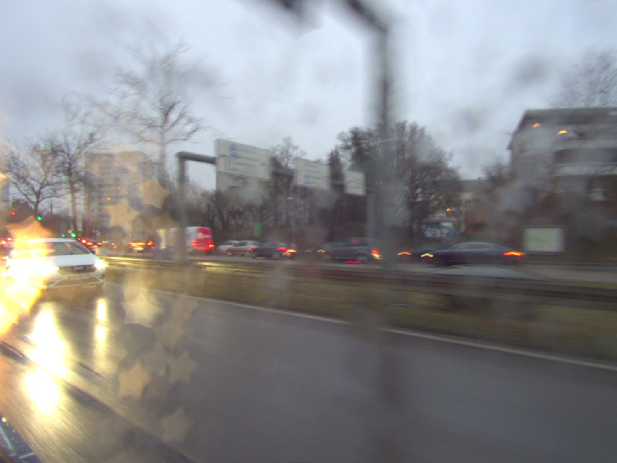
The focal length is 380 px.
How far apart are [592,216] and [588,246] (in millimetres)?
2212

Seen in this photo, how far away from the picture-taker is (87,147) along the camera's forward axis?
27.8 metres

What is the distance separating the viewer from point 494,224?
40646 millimetres

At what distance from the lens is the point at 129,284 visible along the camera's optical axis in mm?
12003

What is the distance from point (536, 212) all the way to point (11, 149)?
4685 centimetres

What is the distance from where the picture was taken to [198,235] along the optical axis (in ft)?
115

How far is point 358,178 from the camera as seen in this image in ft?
112

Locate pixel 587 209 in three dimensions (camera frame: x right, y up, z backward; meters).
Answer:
(20.70, 1.60, -28.98)

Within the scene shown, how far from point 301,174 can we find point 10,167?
79.4ft

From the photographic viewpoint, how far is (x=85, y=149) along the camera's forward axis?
2752 centimetres

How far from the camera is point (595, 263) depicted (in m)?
25.4

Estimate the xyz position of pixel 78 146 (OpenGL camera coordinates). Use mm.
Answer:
(-16048, 5791, -26444)

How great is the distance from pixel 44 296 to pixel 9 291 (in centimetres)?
144

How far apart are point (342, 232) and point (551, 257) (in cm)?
2157

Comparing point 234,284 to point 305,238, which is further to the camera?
point 305,238

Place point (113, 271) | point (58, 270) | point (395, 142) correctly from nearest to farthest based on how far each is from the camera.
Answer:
point (395, 142) < point (58, 270) < point (113, 271)

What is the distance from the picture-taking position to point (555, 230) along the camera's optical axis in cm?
2893

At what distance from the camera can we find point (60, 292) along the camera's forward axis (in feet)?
35.8

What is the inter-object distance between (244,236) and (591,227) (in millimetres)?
40204

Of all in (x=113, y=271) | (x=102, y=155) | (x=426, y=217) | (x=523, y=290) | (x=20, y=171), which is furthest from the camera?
(x=426, y=217)

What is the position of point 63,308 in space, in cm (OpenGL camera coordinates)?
(-708, -215, -1099)

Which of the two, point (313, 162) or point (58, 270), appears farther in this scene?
point (313, 162)
